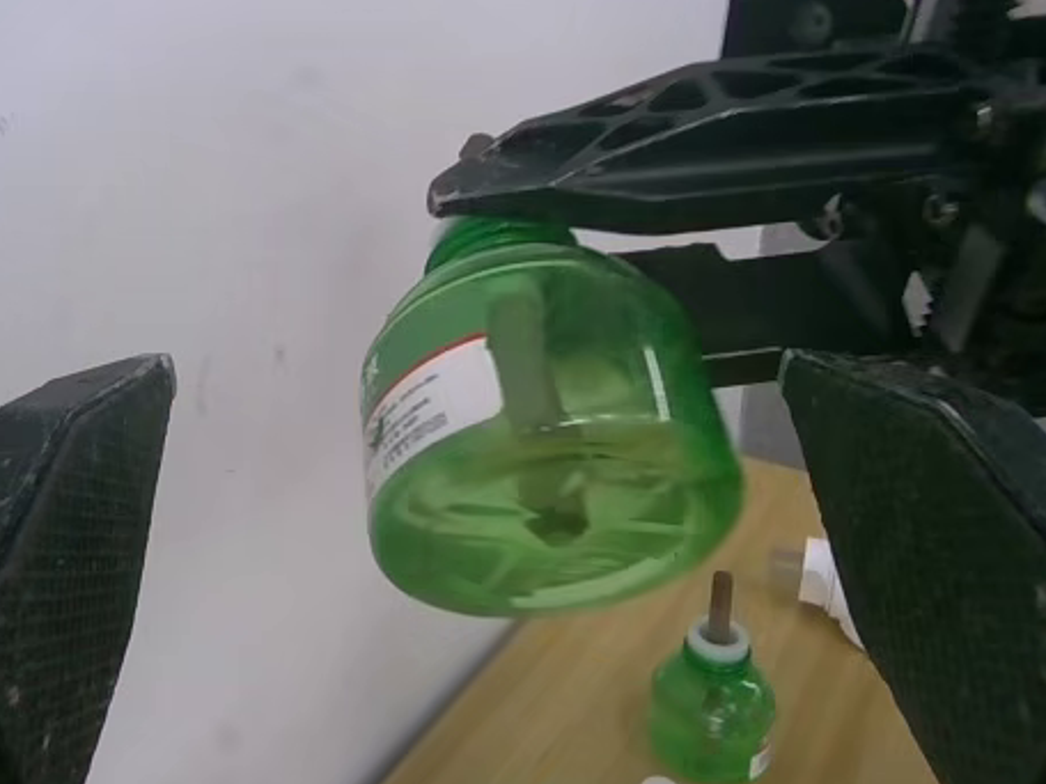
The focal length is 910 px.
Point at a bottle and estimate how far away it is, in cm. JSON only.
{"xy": [553, 468], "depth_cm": 10.4}
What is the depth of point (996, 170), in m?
0.112
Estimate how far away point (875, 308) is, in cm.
13.7
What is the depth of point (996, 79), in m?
0.115
